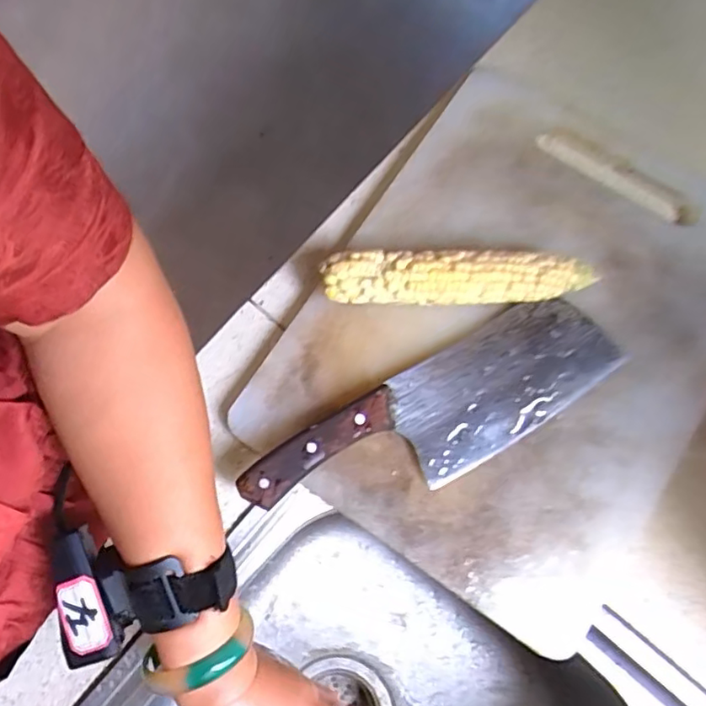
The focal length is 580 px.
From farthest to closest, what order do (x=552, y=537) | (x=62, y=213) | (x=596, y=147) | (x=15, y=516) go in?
(x=596, y=147)
(x=552, y=537)
(x=15, y=516)
(x=62, y=213)

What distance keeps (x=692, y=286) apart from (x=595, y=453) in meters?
0.160

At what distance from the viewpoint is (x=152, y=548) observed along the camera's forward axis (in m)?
0.274

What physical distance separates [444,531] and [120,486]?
9.79 inches

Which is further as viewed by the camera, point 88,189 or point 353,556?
point 353,556

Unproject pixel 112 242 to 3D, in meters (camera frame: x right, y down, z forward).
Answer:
(-0.103, -0.047, 0.237)

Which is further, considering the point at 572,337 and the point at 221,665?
the point at 572,337

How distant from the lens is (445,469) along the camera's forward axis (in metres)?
0.435

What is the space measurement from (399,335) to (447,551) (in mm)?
163

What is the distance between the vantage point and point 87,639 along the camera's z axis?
28.9 cm

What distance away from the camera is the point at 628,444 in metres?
0.464

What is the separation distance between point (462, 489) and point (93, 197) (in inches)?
12.80

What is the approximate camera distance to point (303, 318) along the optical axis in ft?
1.500

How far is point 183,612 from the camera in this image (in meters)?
0.280

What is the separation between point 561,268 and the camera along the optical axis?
0.451 m

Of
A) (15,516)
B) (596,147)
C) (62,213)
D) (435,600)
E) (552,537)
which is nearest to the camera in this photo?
(62,213)

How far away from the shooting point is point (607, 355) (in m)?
0.478

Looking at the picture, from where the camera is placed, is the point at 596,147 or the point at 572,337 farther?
the point at 596,147

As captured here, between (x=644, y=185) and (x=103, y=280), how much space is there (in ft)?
1.573

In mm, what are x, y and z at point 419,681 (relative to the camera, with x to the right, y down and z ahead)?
(64, 328, 594)

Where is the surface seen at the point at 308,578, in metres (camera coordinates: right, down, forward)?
(-0.048, 0.234, 0.602)

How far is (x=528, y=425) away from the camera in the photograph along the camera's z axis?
0.452 meters

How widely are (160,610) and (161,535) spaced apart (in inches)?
1.55
